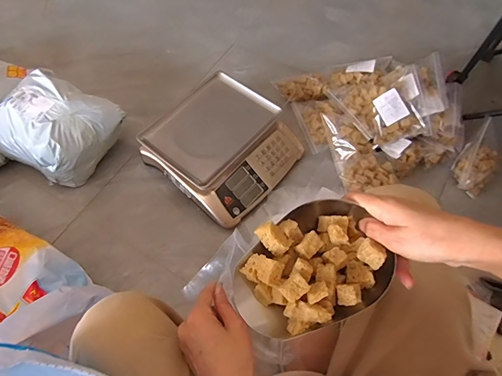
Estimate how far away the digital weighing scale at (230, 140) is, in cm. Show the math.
Edges: (175, 106), (273, 189)
Physical size ≈ 34.9 cm
Apparent size = √((273 − 175)² + (189 − 106)²) = 128 px
Focal length ≈ 350 px
Distance from the camera = focal length × physical size / apparent size = 350 × 34.9 / 128 = 95.4 cm
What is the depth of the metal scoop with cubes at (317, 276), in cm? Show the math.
Edges: (243, 279), (366, 214)
Physical size ≈ 14.5 cm
Apparent size = √((366 − 243)² + (279 − 214)²) = 139 px
Distance from the camera = focal length × physical size / apparent size = 350 × 14.5 / 139 = 36.5 cm
